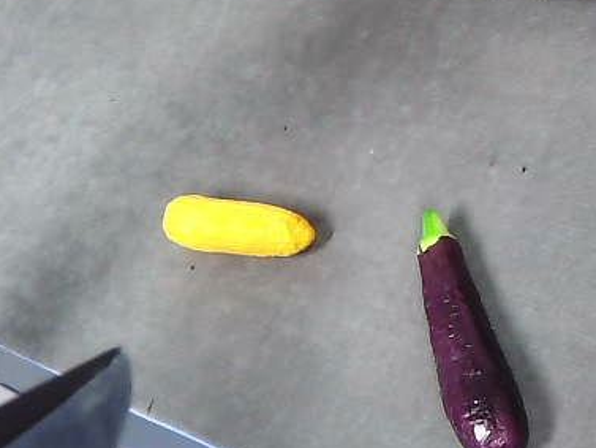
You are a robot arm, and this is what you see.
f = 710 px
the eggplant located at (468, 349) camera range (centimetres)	42
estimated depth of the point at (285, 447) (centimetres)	49
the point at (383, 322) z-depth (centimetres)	49
